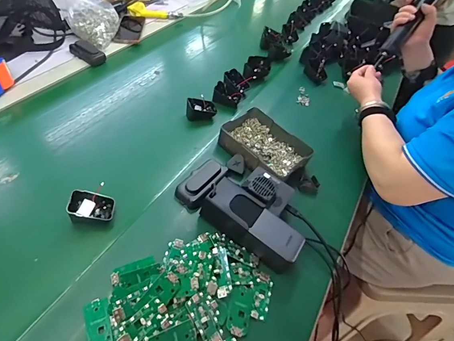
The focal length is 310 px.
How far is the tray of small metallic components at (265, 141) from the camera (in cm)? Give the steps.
Opposite edges: (224, 123), (300, 179)
Real size ≈ 18.9 cm
Apparent size = √((300 − 224)² + (179 − 123)²) = 94 px
Distance from the camera = focal length × real size / apparent size = 310 × 18.9 / 94 = 62.3 cm
